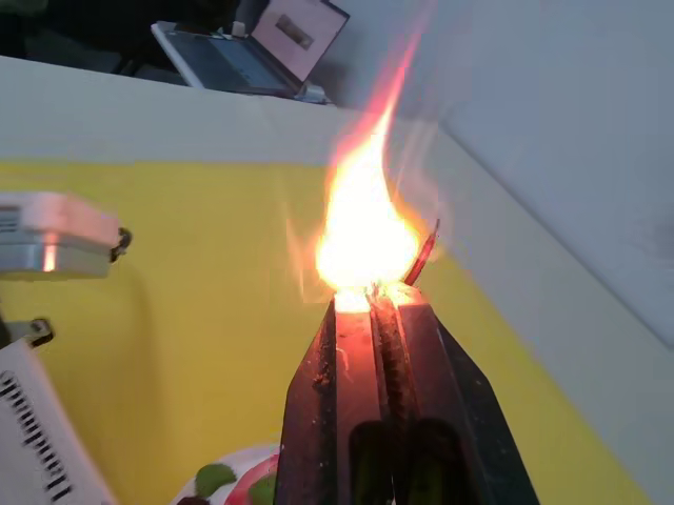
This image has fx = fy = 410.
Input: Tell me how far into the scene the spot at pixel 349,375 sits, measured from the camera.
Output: Somewhere near 6.5 centimetres.
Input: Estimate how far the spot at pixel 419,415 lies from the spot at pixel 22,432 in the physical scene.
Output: approx 15.3 centimetres
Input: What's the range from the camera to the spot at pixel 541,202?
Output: Looks like 67.7 centimetres.
